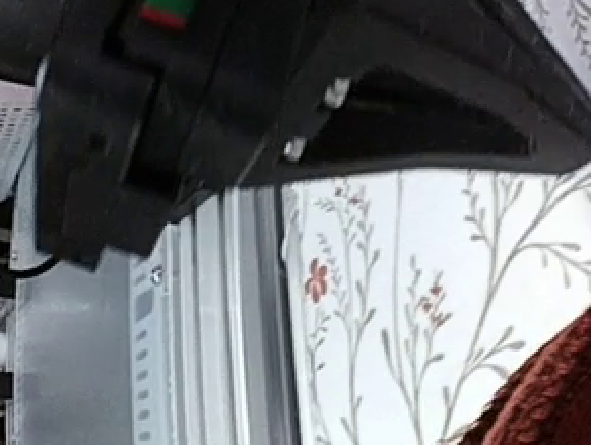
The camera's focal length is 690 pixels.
What's the camera's distance to the spot at pixel (x=139, y=133)?
80 millimetres
Measure how far the spot at pixel (x=500, y=281) and the spot at pixel (x=204, y=220) are from each other.
185 millimetres
Which one is closer to the lens, the spot at pixel (x=204, y=220) or the spot at pixel (x=222, y=90), in this image?
the spot at pixel (x=222, y=90)
Tell me by how much the spot at pixel (x=549, y=269) is farther from the camera than the spot at pixel (x=425, y=21).
61 millimetres
What's the camera depth reading for the spot at pixel (x=555, y=413)?
116 millimetres
Roughly how far is the spot at pixel (x=425, y=21) from the spot at pixel (x=555, y=413) in the actual scene?
72 millimetres
Give the depth of the spot at pixel (x=500, y=281) relative to the camera.
176 millimetres
